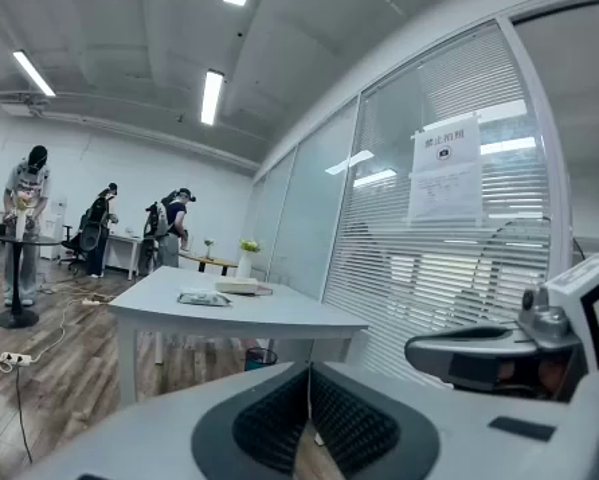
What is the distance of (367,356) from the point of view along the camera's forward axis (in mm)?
862

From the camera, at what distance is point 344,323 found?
2.798ft

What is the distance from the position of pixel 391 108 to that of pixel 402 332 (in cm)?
130.7

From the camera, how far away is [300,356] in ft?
4.37

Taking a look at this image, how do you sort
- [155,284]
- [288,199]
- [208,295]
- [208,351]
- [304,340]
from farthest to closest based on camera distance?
[288,199] > [208,351] > [304,340] > [155,284] > [208,295]

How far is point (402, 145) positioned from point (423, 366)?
1158 millimetres

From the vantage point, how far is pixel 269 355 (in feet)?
5.44

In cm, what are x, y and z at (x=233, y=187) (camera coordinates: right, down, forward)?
(-150.2, -120.1, 448.3)

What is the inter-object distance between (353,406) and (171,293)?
877mm

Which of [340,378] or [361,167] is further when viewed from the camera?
[361,167]

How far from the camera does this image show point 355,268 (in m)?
1.11

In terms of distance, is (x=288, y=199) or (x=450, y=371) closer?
(x=450, y=371)

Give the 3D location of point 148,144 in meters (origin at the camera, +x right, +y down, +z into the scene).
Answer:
(-3.214, -2.101, 3.650)

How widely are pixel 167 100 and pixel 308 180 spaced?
4218 millimetres

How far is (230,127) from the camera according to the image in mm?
3572

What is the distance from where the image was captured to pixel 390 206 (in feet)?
3.24

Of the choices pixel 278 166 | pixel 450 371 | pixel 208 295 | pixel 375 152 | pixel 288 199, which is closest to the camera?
pixel 450 371

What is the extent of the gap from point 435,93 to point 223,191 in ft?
14.04

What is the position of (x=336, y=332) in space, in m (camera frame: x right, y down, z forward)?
(0.160, 0.403, 0.816)

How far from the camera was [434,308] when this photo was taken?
0.66m

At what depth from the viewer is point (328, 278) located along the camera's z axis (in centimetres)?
129.8

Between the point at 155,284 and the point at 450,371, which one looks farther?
the point at 155,284

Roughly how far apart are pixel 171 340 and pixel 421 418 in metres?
2.25
